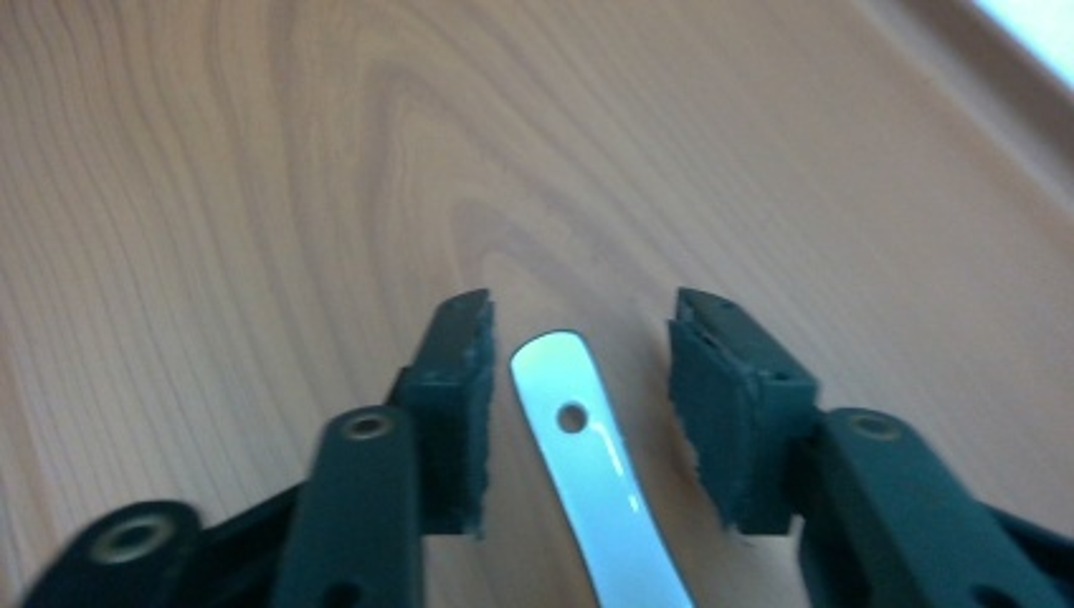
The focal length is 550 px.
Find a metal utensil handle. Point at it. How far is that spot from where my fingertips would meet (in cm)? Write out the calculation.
Where the fingertips would meet: at (579, 335), depth ≈ 11.2 cm
Metal utensil handle: at (596, 467), depth ≈ 11.6 cm
Forward = object depth - fingertip depth = 11.6 - 11.2 = 0.4 cm
Right of the fingertips ≈ 0.4 cm
Down from the fingertips ≈ 2.8 cm
Distance = sqrt(forward^2 + right^2 + down^2) = sqrt(0.4^2 + 0.4^2 + 2.8^2) = 2.9 cm
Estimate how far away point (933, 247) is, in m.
0.12
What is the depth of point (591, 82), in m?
0.14
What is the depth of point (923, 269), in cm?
12.1
